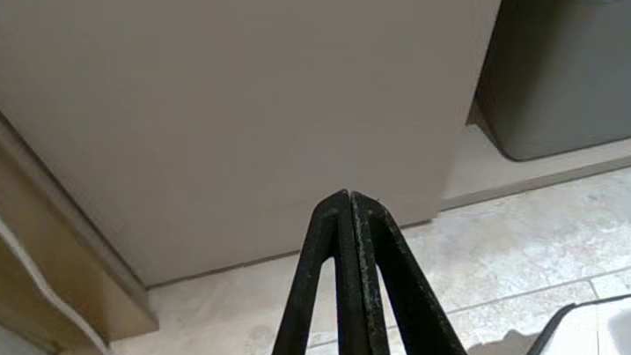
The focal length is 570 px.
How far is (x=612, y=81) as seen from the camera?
26.52 inches

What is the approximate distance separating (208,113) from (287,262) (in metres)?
0.364

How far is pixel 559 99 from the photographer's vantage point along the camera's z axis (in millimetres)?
682

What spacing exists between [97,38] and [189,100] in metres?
0.096

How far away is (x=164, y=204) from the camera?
601 millimetres

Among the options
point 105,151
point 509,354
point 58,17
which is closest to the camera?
point 58,17

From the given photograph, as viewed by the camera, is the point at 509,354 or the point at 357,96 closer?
the point at 357,96

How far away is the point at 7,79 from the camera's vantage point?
0.414m

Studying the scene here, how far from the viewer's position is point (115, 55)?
423 millimetres

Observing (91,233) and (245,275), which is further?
(245,275)

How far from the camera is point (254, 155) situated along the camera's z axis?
22.36 inches

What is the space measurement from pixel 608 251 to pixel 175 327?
603mm

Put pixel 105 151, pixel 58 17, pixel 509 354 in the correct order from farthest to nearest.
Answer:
pixel 509 354 > pixel 105 151 > pixel 58 17

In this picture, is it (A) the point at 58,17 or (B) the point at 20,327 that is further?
(B) the point at 20,327

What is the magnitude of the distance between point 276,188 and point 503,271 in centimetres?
34.4

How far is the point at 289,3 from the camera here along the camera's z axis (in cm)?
42.6

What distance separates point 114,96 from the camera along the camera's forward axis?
0.457m

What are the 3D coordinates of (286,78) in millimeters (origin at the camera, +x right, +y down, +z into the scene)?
(-25, -82, 489)

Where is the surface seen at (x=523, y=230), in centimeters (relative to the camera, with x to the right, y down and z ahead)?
(28.6, 7.4, 79.3)

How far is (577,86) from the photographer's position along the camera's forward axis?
2.181 feet

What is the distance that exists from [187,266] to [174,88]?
337mm

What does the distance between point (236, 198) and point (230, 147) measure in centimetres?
9.3

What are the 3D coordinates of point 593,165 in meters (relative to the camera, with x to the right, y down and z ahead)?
(0.387, -0.016, 0.808)
